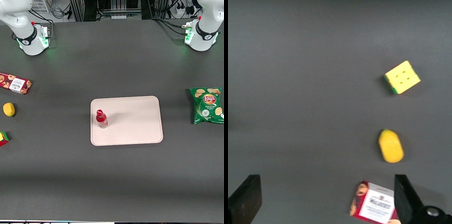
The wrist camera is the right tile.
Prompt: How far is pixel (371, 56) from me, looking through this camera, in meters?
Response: 0.546 meters

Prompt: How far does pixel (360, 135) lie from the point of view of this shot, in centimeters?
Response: 57.4 centimeters

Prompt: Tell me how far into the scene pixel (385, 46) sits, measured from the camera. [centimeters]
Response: 54.1 centimeters

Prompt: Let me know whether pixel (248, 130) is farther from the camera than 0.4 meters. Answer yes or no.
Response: yes

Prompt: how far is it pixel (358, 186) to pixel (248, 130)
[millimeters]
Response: 319 millimeters

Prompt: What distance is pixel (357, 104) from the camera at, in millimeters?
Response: 563 millimeters

